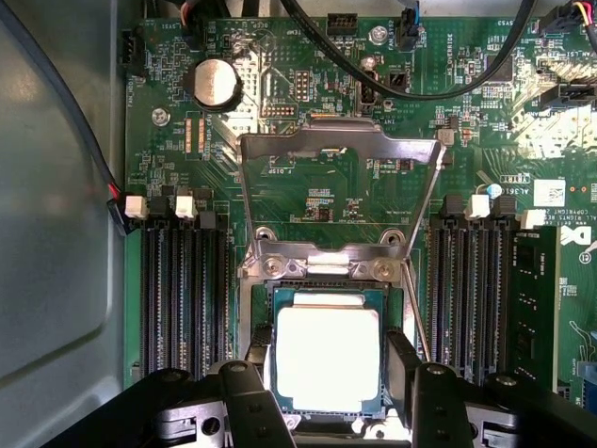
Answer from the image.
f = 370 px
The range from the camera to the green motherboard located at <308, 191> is sixteen centimetres.
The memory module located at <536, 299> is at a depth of fourteen centimetres.
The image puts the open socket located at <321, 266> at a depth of sixteen centimetres.
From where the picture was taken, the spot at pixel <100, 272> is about fifteen centimetres away.
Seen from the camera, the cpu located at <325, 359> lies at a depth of fifteen centimetres.
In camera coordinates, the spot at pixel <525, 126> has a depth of sixteen centimetres.
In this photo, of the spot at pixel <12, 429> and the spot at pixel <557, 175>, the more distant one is the spot at pixel <557, 175>.
